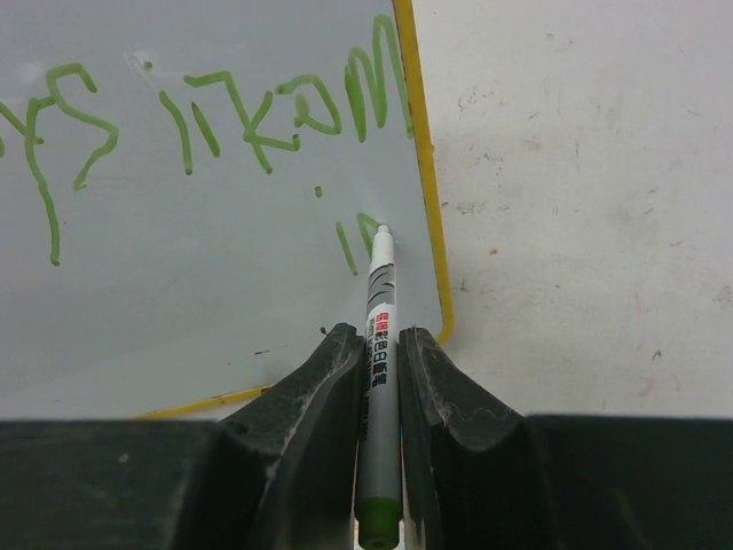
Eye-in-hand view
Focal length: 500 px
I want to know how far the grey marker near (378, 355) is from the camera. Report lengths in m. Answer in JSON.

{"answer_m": 0.124}

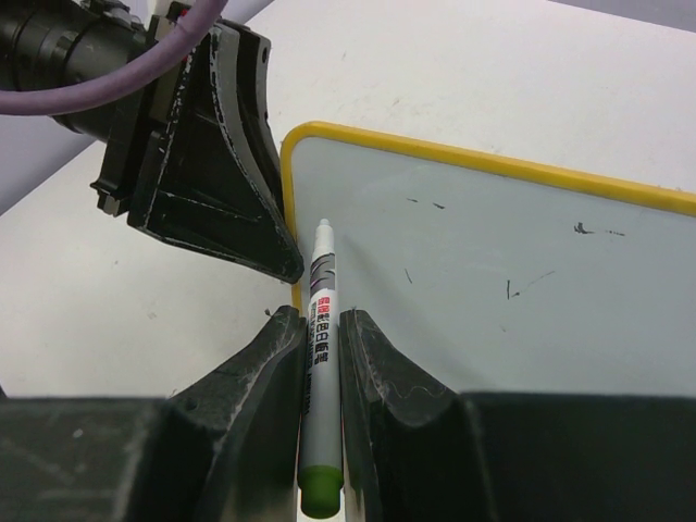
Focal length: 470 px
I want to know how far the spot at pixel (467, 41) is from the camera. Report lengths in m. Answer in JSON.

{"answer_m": 0.553}

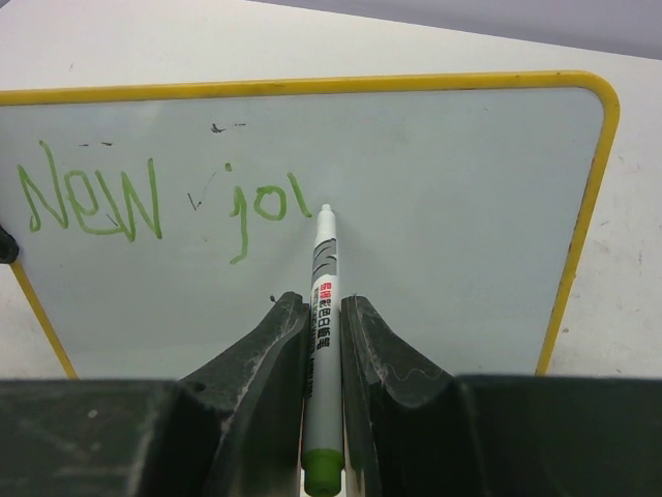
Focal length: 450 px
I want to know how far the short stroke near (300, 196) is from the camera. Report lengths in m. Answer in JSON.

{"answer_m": 0.217}

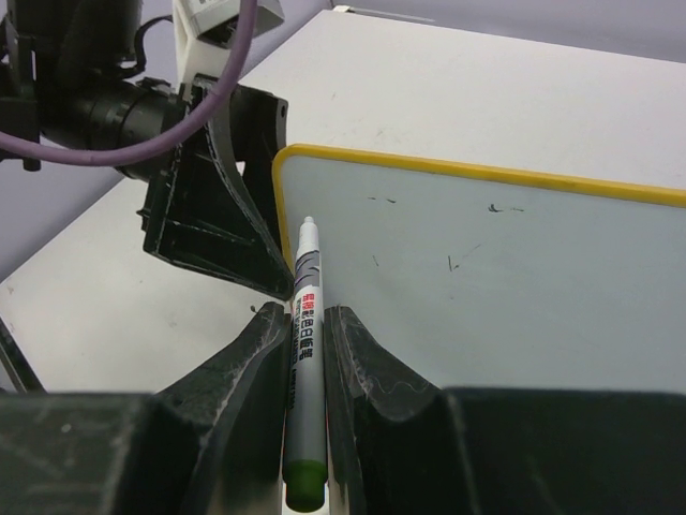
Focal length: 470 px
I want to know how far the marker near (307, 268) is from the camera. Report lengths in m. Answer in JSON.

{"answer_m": 0.171}

